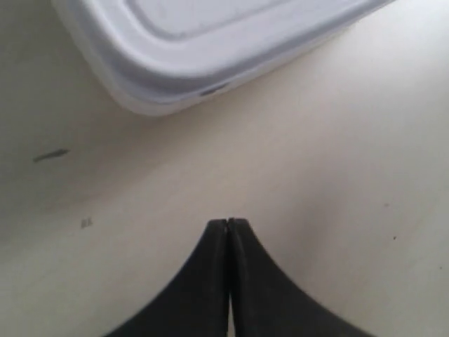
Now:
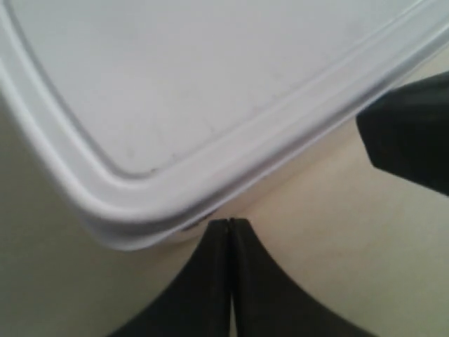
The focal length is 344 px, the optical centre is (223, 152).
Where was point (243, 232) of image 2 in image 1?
on the gripper
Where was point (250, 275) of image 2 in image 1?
on the gripper
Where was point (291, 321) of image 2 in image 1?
on the gripper
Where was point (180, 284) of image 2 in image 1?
on the gripper
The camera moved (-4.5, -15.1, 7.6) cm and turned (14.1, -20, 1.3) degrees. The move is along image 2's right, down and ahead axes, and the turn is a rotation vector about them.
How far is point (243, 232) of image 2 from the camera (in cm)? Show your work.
Same point in image 1: it moves with the camera, so can't triangulate
Depth ≈ 10.3 cm
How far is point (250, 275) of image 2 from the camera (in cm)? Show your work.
Same point in image 1: it moves with the camera, so can't triangulate
Depth ≈ 8.0 cm
